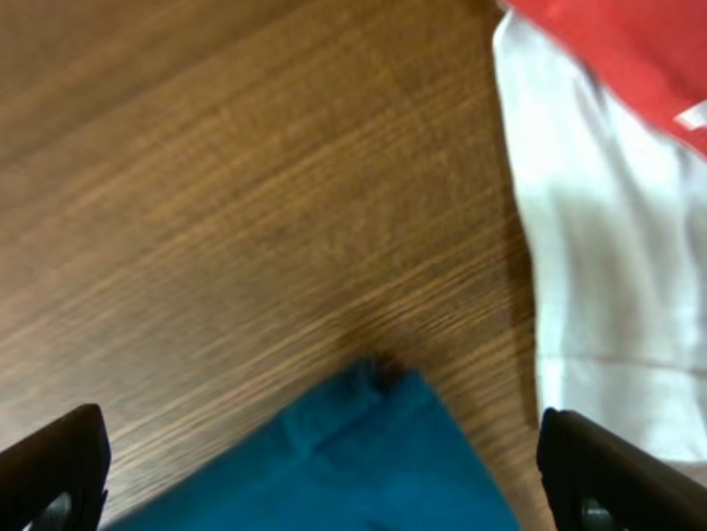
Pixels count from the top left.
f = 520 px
**Question:** how far should the hand go to the side and up or down to be in front of the blue fabric at 362,461
(Unit: millimetres) Roughly is fine. Just the number. Count right and up as positive.
**Answer:** (8, -47)

**Question:** how far ahead along the gripper direction is the blue fabric at 362,461
(Unit: millimetres) Roughly is fine. Just the number.
**Answer:** 36

